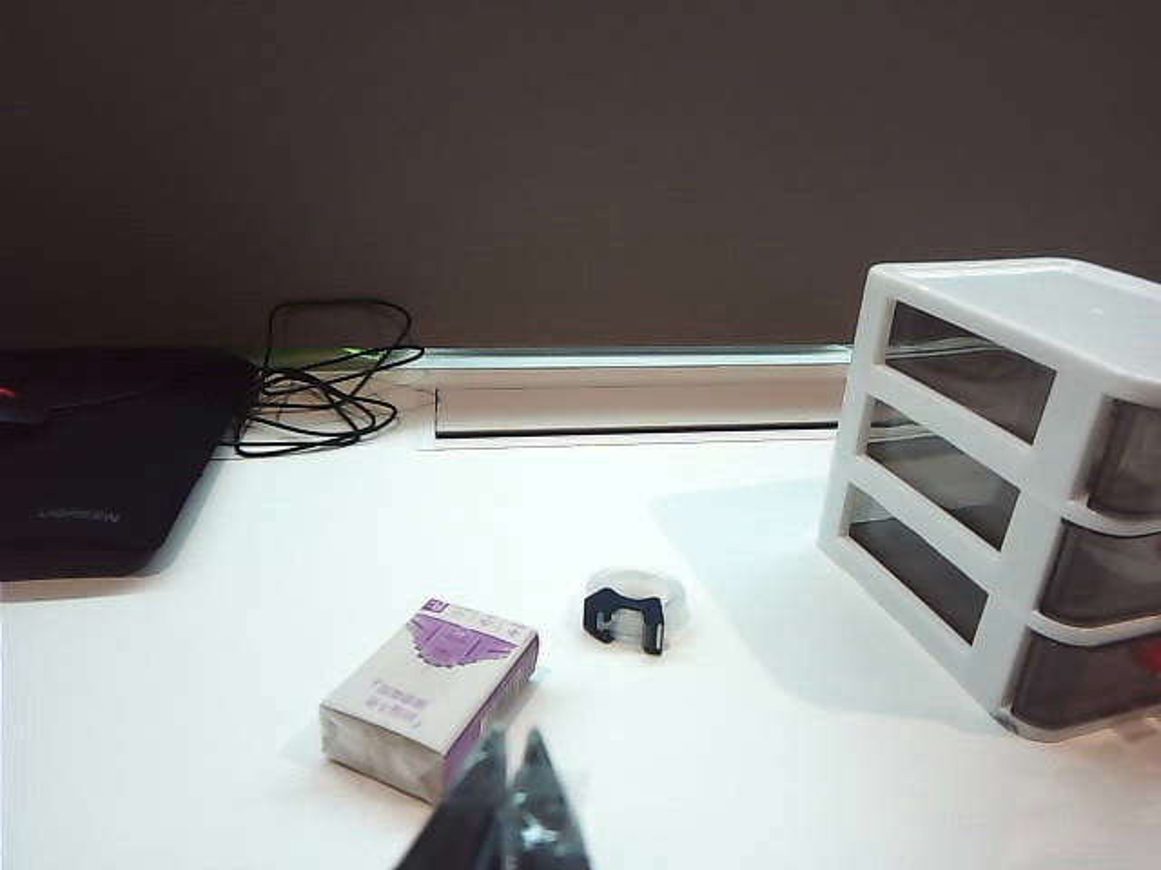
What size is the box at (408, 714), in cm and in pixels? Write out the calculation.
Physical size ≈ 7.6 cm
Edges: (364, 773), (486, 615)
Size in the image = √((486 - 364)² + (773 - 615)²) = 200 px
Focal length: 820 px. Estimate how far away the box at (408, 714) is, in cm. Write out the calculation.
Distance from the camera = focal length × physical size / size in the image = 820 × 7.6 / 200 = 31.2 cm
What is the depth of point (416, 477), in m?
0.517
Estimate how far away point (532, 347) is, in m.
0.685
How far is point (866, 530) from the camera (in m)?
0.435
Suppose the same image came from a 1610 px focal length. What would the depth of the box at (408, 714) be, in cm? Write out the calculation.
Distance from the camera = focal length × physical size / size in the image = 1610 × 7.6 / 200 = 61.2 cm
